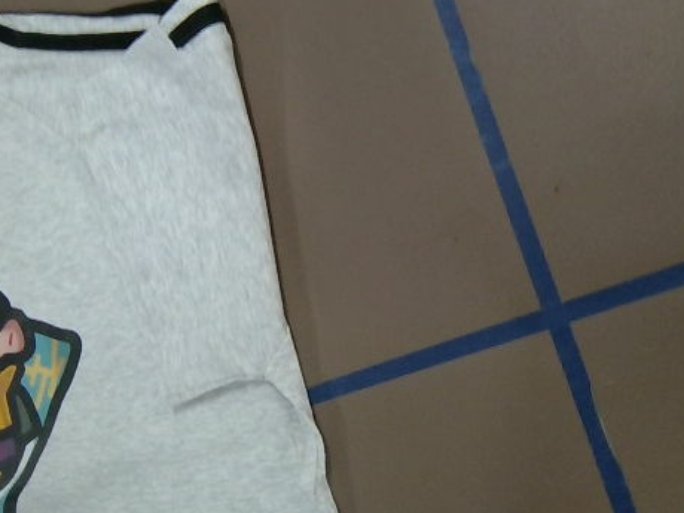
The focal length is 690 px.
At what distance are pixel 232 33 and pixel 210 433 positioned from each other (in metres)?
0.23

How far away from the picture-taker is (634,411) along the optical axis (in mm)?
300

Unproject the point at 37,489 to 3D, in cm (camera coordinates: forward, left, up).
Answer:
(43.8, 18.7, -14.4)

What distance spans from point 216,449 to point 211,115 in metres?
0.19

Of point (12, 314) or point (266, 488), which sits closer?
point (266, 488)

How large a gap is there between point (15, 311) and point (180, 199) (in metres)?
0.14

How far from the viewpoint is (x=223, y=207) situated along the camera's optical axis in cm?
39.1

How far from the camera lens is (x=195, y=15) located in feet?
1.26

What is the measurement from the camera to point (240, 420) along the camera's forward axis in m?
0.38

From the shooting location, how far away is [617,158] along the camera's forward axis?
0.31 metres

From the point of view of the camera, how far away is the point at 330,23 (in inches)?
14.83

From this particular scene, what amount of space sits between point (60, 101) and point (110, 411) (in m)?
0.20

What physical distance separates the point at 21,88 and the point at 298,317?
0.25m

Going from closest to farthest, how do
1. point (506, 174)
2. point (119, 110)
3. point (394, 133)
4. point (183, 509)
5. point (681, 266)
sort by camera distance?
point (681, 266), point (506, 174), point (394, 133), point (183, 509), point (119, 110)

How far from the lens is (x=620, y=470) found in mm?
301

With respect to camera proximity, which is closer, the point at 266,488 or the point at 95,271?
the point at 266,488

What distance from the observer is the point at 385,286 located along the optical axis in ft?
1.16

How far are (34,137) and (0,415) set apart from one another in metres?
0.18

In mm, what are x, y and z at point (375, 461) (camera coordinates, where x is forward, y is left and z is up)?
(350, -17, -105)

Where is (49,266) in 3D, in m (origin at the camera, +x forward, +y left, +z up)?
(0.448, 0.183, -0.007)

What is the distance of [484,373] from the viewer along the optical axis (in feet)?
1.08

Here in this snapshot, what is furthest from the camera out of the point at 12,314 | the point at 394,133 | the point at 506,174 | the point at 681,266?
the point at 12,314

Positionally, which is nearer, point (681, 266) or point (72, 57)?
point (681, 266)
